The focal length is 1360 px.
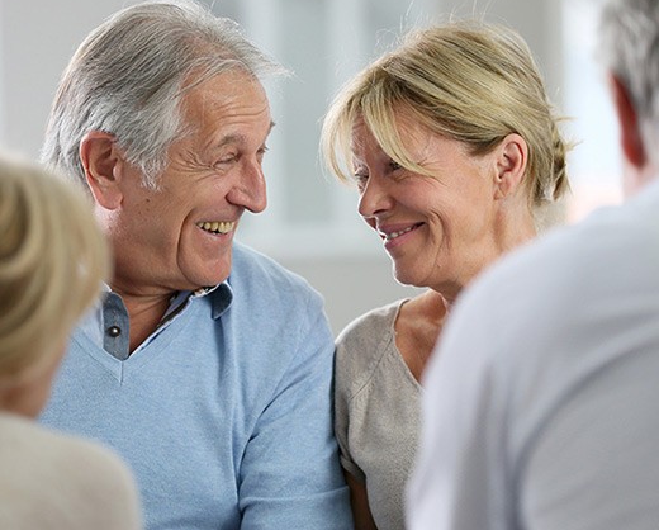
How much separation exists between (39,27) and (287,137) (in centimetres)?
148

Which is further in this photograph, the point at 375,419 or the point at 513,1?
the point at 513,1

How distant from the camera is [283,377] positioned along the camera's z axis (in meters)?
2.24

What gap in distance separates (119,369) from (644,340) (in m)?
1.23

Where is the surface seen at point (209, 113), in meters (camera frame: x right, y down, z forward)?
(-0.19, -0.25, 2.21)

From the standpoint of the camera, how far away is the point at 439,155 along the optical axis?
228 centimetres

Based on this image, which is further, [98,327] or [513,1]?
[513,1]

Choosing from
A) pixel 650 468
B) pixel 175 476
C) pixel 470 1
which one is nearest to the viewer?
pixel 650 468

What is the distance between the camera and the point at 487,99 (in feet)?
7.43

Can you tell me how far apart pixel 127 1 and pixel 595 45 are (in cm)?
584

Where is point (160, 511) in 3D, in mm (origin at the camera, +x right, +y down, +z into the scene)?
(-264, 385, 2128)

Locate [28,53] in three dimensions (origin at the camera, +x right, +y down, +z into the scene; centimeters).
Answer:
(-151, -106, 685)

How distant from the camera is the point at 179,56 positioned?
2219mm

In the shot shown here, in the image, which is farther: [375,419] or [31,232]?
[375,419]

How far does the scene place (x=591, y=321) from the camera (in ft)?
3.59

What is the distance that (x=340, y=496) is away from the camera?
7.33 feet

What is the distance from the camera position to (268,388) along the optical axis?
2230 mm

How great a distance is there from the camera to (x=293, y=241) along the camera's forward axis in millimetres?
7449

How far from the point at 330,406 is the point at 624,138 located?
1.13m

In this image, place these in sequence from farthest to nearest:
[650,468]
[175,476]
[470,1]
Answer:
[470,1] > [175,476] > [650,468]

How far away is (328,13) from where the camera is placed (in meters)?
7.58

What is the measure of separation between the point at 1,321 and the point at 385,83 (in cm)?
121

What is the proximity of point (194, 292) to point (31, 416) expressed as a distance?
97 cm
